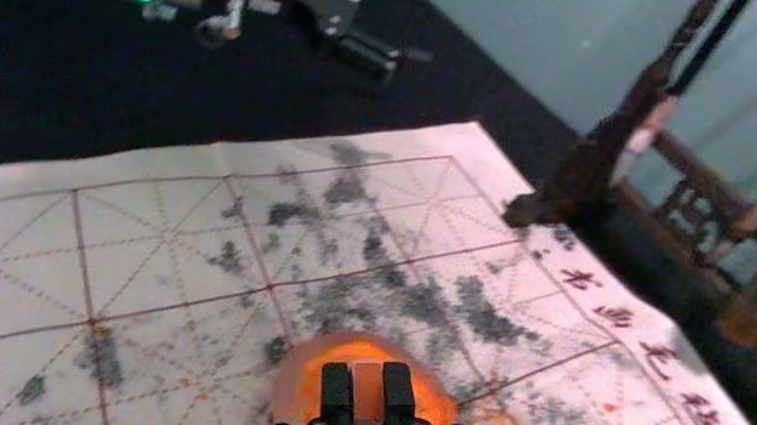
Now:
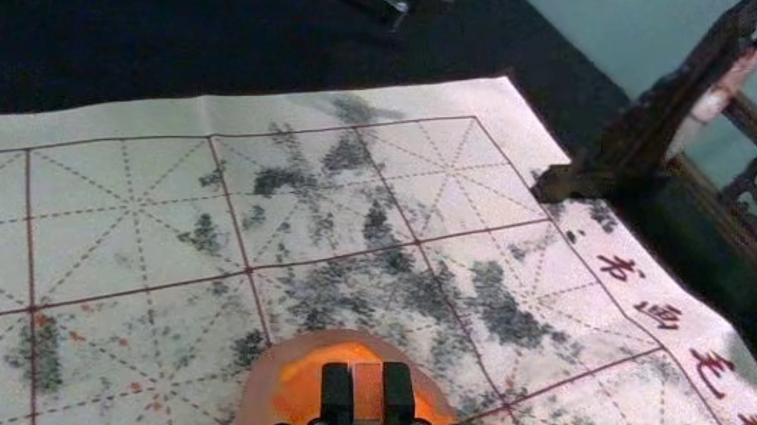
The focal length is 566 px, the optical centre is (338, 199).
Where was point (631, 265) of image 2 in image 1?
[589, 277]
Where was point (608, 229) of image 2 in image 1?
[569, 248]
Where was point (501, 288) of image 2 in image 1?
[481, 297]
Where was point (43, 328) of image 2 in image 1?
[103, 337]
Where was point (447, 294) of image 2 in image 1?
[437, 303]
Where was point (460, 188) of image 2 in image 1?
[442, 216]
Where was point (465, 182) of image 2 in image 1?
[446, 211]
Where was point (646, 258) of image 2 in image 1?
[601, 271]
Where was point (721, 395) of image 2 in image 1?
[667, 378]
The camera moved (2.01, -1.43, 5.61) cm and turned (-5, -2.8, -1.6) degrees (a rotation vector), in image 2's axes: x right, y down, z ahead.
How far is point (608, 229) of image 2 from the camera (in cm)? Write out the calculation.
Same point in image 1: (569, 248)
Lens distortion: small
Corrected for the turn = (569, 248) rotated by (5, 2.8, 1.6) degrees = (600, 206)
Parallax in y = 206 - 229 = -23 px
Pixels from centre = 206 - 199 = 7 px
Depth = (focal length * move down - pixels from centre * move ahead) / parallax = (566 * (-1.43) - 7 * 5.61) / (-23) = (-809.38 - 39.27) / (-23) = -848.65 / (-23) = 36.9 cm
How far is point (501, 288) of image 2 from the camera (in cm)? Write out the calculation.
Same point in image 1: (481, 297)
Lens distortion: small
Corrected for the turn = (481, 297) rotated by (5, 2.8, 1.6) degrees = (507, 252)
Parallax in y = 252 - 288 = -36 px
Pixels from centre = 252 - 199 = 53 px
Depth = (focal length * move down - pixels from centre * move ahead) / parallax = (566 * (-1.43) - 53 * 5.61) / (-36) = (-809.38 - 297.33) / (-36) = -1106.71 / (-36) = 30.7 cm
